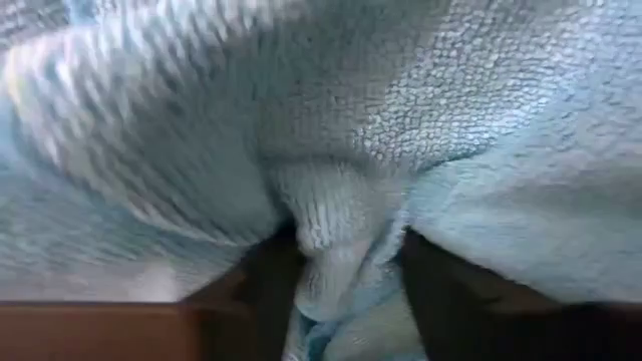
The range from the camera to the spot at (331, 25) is 0.070 m.
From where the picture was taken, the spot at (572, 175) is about 0.087 m away.
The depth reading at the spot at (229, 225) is 0.096 m.
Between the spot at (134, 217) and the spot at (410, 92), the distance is 0.084 m.
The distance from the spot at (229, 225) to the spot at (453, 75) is 0.073 m.
